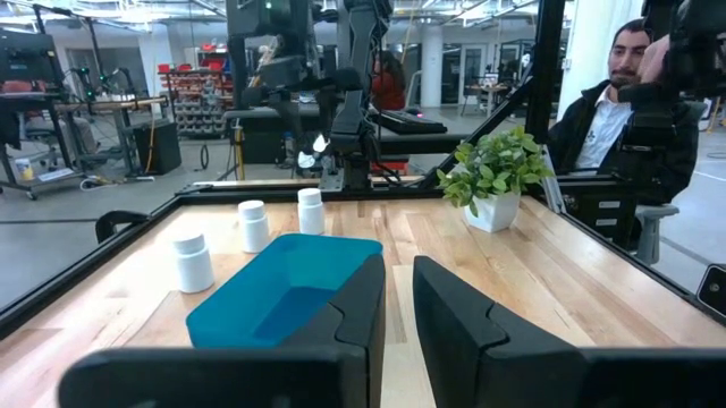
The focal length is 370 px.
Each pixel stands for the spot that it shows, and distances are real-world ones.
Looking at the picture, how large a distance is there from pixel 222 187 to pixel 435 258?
21.31 inches

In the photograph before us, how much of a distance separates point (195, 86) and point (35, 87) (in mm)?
1379

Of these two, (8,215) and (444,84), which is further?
(444,84)

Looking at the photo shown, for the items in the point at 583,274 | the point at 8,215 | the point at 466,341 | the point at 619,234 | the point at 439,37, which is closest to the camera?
the point at 466,341

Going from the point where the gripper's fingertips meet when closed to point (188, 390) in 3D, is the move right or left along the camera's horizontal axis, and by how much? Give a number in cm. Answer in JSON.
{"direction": "left", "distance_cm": 2.7}

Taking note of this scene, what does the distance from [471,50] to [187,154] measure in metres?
3.337

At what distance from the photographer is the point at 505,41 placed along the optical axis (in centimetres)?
388.1

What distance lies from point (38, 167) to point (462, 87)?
4226 millimetres

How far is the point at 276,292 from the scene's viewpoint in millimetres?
427

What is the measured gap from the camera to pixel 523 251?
1.805 ft

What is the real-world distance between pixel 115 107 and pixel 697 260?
453.0cm

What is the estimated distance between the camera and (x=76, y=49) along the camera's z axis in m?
3.679

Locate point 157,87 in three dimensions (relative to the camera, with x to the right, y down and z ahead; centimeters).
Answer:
(-242.8, -139.7, 422.9)

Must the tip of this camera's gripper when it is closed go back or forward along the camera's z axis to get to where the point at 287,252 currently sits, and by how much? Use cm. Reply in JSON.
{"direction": "forward", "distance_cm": 33.9}

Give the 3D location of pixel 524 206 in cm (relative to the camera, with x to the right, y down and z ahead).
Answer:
(30.9, -0.2, 71.5)

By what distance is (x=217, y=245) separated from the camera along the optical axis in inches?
23.50

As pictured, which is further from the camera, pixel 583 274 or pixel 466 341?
pixel 583 274

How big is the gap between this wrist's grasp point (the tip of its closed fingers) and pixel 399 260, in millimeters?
425

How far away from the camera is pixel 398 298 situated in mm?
441

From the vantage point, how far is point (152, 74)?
4222 mm

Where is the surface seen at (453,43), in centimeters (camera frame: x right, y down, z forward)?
(91.1, -172.4, 383.1)

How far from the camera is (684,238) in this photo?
7.269 ft

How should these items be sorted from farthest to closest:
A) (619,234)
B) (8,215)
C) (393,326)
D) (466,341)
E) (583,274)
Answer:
(8,215)
(619,234)
(583,274)
(393,326)
(466,341)

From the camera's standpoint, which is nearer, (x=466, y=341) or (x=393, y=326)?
(x=466, y=341)

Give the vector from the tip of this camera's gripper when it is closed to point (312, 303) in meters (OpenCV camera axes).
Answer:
(-0.074, 0.093, 0.324)

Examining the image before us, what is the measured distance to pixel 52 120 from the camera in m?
3.264

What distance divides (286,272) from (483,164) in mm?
341
